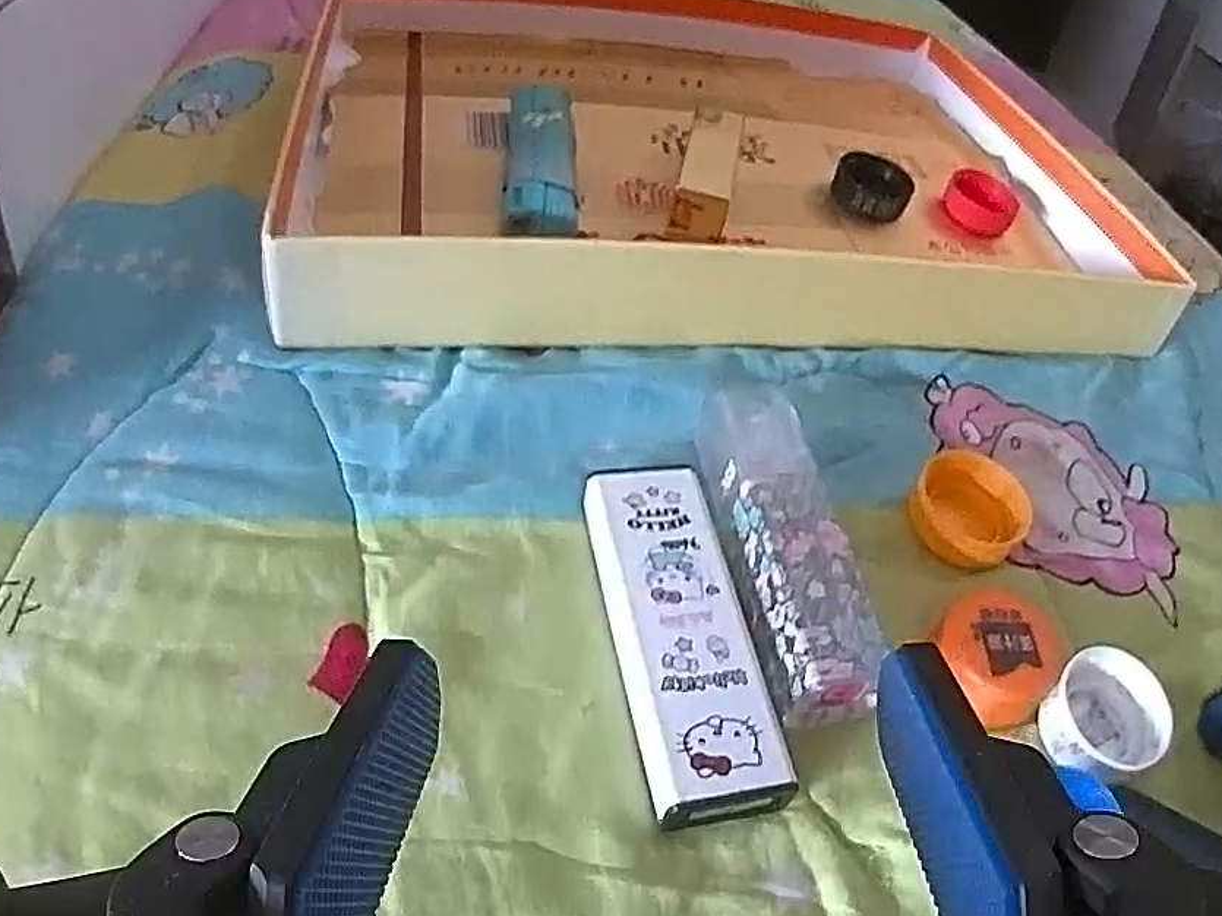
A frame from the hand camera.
### Which direction, right or left, is a sideways-moving arm going if it passes over the white cap seen at (1105, 707) before the tan block seen at (704, 182)? Return JSON.
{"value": "left"}

### What sign is the red cap seen at (981, 201)'s horizontal offset from centre if leftward counts as positive, positive or negative? Return JSON.
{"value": "negative"}

### If the image were rotated 180 degrees, which side of the tan block seen at (704, 182) would the red cap seen at (981, 201) be on, right or left? Return JSON.
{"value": "left"}

### Would shoving the white cap seen at (1105, 707) leftward bring it closer to the middle of the picture? Return JSON.
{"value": "yes"}

